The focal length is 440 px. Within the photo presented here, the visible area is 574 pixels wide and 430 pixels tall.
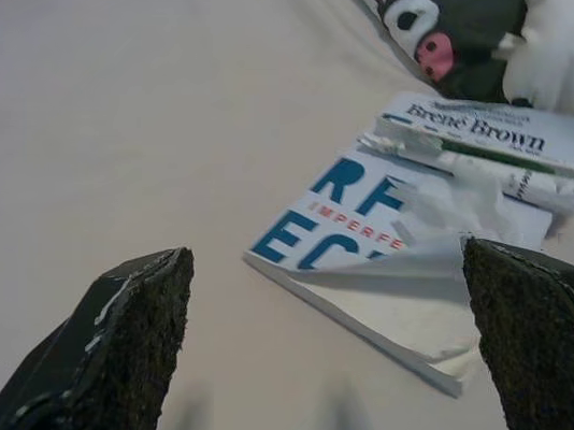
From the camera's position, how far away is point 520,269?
79 mm

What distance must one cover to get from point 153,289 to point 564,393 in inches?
2.79

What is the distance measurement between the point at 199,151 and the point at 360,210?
5.55 inches

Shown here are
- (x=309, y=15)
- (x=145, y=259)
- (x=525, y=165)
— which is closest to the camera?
(x=145, y=259)

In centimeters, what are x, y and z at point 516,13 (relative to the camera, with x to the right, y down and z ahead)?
(17.7, -15.6, 33.5)

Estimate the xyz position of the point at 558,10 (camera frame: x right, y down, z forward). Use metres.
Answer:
(0.178, -0.135, 0.285)

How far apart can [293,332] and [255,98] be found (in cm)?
21.9

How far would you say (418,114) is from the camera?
1.097 feet

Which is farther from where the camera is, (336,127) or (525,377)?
(336,127)

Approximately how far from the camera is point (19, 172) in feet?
1.145

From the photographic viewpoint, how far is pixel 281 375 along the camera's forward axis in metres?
0.231

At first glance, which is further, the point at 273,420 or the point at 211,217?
the point at 211,217

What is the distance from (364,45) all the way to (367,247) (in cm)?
24.3

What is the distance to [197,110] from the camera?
37.9 cm

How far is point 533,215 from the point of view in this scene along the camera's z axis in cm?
25.4

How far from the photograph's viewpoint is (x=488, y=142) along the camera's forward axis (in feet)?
0.978

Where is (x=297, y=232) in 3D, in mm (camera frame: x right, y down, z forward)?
(7, 11, 274)

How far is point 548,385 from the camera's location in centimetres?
7.1

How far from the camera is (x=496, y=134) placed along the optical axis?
0.300 m

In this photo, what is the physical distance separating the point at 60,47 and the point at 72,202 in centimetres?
25.5

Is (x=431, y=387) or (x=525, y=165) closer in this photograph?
(x=431, y=387)

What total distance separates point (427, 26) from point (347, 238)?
21.9 cm

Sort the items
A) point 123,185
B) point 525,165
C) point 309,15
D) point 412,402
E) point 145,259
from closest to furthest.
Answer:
point 145,259 → point 412,402 → point 525,165 → point 123,185 → point 309,15
